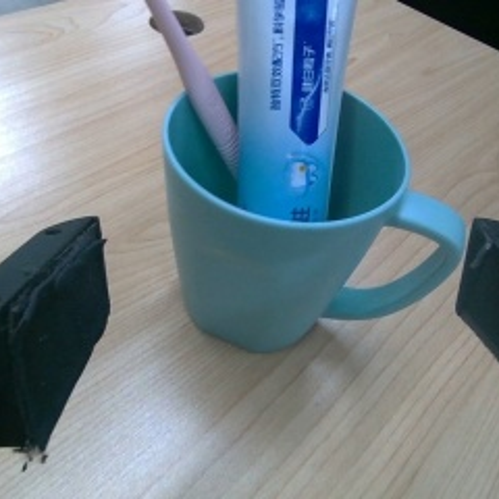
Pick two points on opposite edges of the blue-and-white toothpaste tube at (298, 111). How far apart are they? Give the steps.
Physical size ≈ 3.6 cm
Edge pixels: (238, 111), (339, 111)
Size in the image = 339 − 238 = 101 px
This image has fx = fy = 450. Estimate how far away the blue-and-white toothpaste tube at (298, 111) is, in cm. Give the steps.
Depth = focal length × physical size ÷ size in the image = 450 × 3.6 ÷ 101 = 16.0 cm
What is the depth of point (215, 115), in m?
0.17
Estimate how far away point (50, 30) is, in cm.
37.0
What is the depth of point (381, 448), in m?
0.20
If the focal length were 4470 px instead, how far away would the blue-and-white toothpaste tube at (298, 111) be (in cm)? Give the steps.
Depth = focal length × physical size ÷ size in the image = 4470 × 3.6 ÷ 101 = 159.3 cm
